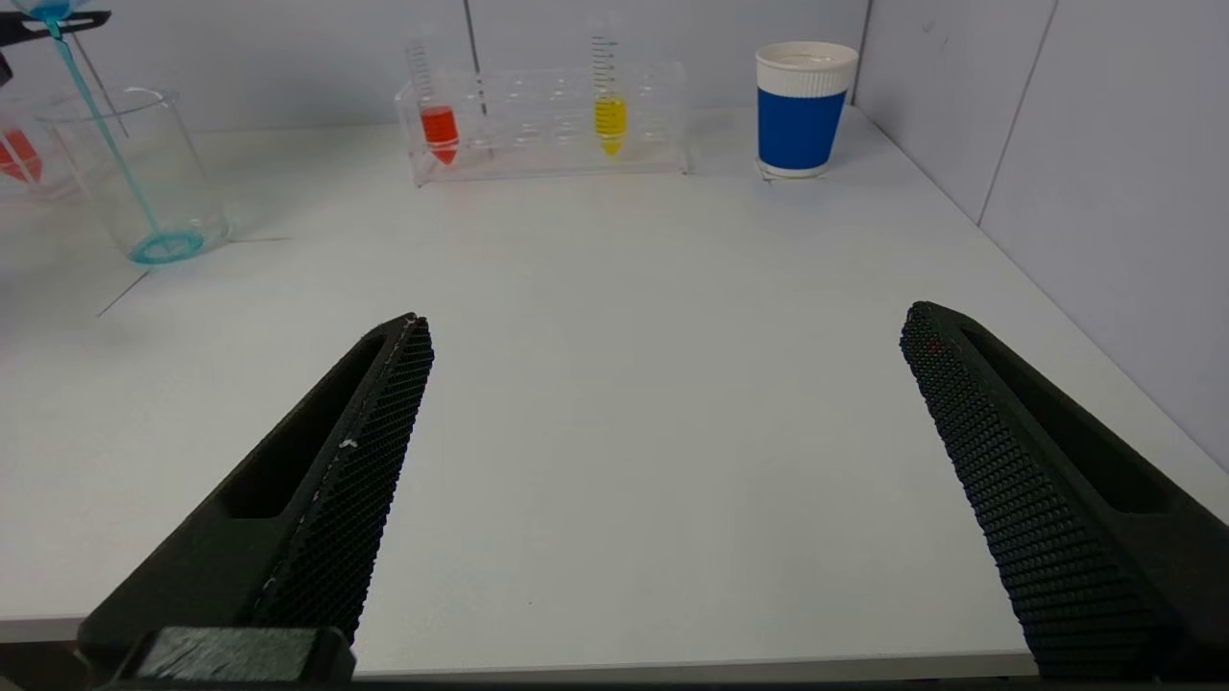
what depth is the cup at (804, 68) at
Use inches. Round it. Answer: Approximately 18 in.
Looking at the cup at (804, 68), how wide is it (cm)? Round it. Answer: Approximately 6 cm.
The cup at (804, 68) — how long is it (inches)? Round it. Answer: Approximately 4 in.
